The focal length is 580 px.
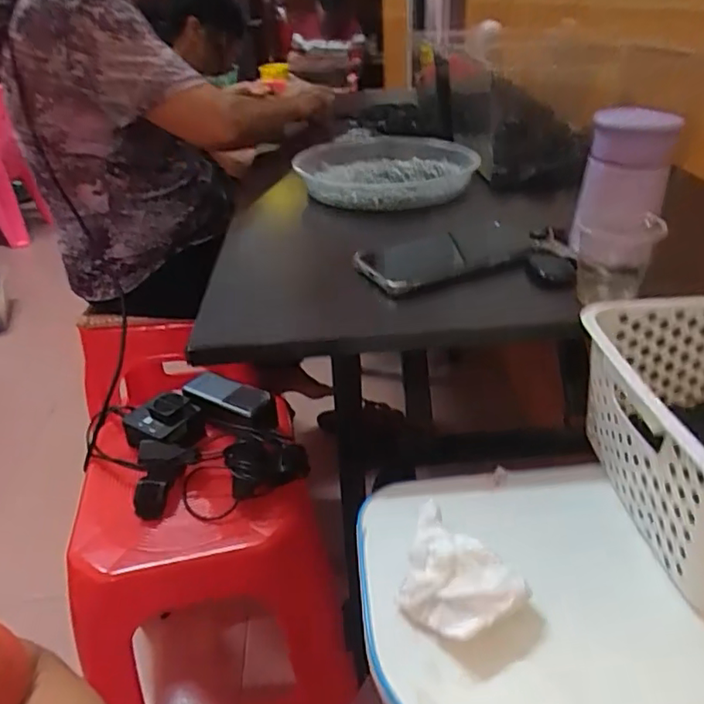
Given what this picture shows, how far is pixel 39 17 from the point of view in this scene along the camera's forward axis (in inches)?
36.68

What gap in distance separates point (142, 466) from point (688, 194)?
72.8cm

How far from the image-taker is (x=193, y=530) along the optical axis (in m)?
0.667

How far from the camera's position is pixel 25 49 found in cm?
94.8

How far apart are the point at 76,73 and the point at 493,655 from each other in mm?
989

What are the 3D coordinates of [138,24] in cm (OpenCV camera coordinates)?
(-33.9, -52.0, 92.3)

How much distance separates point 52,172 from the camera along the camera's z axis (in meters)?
0.978

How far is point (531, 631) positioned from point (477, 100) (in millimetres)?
920

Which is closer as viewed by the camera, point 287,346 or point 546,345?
point 287,346

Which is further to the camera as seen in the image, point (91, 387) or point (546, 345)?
point (546, 345)

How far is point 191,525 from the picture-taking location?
673 millimetres

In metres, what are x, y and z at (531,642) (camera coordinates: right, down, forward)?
(0.103, 0.167, 0.332)

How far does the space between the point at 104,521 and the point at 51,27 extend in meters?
0.782

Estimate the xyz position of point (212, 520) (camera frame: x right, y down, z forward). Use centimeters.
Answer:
(-16.0, 19.3, 67.3)

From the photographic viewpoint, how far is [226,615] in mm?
1048

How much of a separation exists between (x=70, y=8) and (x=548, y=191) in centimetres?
80.0

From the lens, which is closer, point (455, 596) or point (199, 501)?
point (455, 596)

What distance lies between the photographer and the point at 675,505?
1.117ft

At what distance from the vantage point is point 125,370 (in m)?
1.185

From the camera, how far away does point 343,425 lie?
5.192ft

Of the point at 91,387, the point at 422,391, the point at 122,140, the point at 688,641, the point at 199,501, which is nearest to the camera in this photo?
the point at 688,641

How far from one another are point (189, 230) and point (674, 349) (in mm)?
827

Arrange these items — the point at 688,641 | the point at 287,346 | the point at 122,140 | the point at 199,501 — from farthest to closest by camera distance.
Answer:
the point at 122,140 > the point at 199,501 > the point at 287,346 > the point at 688,641
